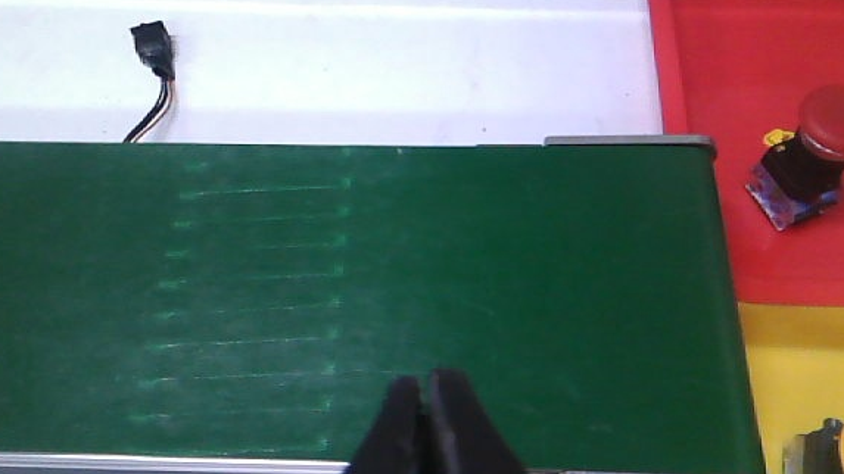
The left/right gap between the gripper fingers and the red plastic tray at pixel column 766, row 15 measures 21.1 cm to the right.
The in-plane displacement between the gripper axis and the red button amounts to 18.6 cm to the right and 0.4 cm up.
The up/down offset of the red plastic tray at pixel column 766, row 15 from the tool axis, in the gripper's frame, is 3.8 cm up.
The yellow tray at pixel column 825, row 361 lies roughly 31.0 cm from the fingertips.
Along where the gripper points, the separation between its tips and the red button is 23.3 cm.
